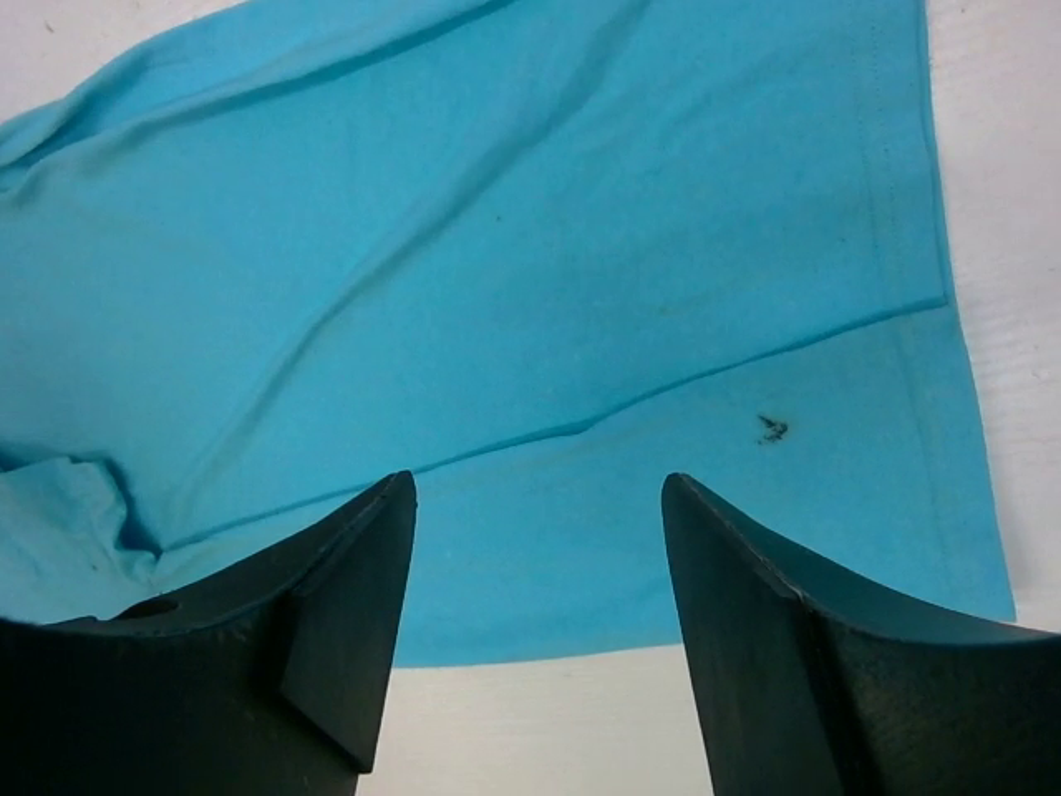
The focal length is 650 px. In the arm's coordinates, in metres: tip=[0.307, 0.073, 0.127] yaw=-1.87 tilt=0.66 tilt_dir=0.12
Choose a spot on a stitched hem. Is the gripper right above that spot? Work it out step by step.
Stitched hem: at (954, 415)
Where the gripper would land: (630, 375)
Gap right in the picture: about 0.114 m
Gap up in the picture: about -0.006 m
Picture right, in the arm's axes = (cos(yaw), sin(yaw)) = (cos(-1.87), sin(-1.87)) = (-0.295, -0.956)
Picture up, in the arm's axes = (-sin(yaw), cos(yaw)) = (0.956, -0.295)
Move = gap right * picture right + gap up * picture up = 0.114 * (-0.295, -0.956) + (-0.006) * (0.956, -0.295) = (-0.039, -0.107) m
Goal = tip + move = (0.307, 0.073) + (-0.039, -0.107) = (0.268, -0.034) m
Length of the move = sqrt((-0.039)^2 + (-0.107)^2) = 0.114 m
Lined up (within 0.02 m)? 0.114 >= 0.02, so no
